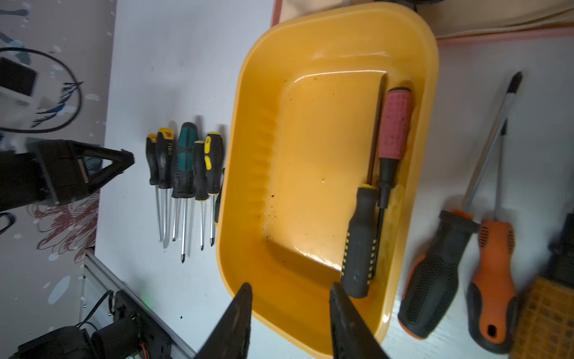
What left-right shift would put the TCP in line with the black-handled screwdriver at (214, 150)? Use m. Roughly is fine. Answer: left 0.10 m
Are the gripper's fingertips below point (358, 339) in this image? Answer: no
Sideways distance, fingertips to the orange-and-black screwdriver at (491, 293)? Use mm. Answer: right 140 mm
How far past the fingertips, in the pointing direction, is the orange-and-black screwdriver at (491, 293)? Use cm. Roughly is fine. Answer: approx. 3 cm
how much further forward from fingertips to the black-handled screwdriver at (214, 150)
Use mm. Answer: approx. 195 mm
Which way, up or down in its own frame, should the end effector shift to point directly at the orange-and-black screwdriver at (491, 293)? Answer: down
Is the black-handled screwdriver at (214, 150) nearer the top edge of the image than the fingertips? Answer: yes
